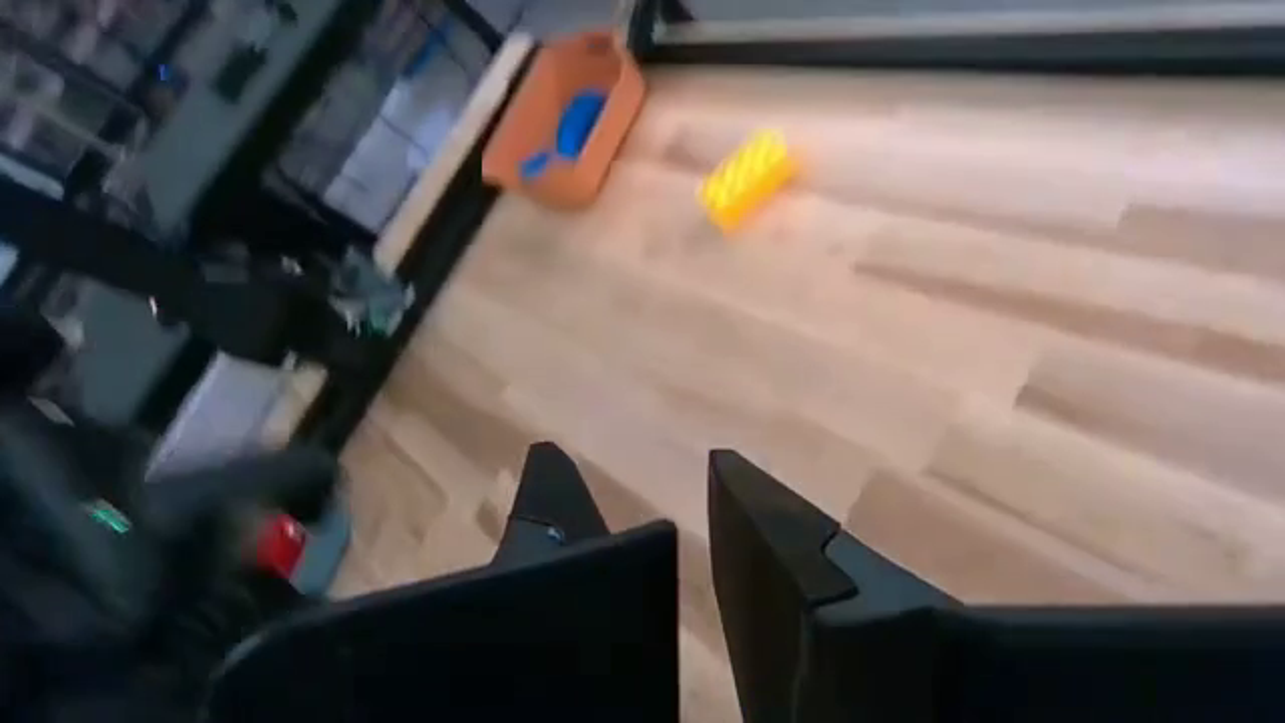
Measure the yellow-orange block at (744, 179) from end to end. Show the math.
Actual size ≈ 6.6 cm
Endpoints: (709, 211), (784, 144)
Size in the image = √((784 − 709)² + (211 − 144)²) = 101 px
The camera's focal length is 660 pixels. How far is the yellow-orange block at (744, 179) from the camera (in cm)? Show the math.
Depth = focal length × actual size / size in the image = 660 × 6.6 / 101 = 43.1 cm
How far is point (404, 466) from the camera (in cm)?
56.1
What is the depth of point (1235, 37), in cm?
30.1
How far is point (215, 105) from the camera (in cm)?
93.8
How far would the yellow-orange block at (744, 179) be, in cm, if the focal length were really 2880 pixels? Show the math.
Depth = focal length × actual size / size in the image = 2880 × 6.6 / 101 = 188.2 cm
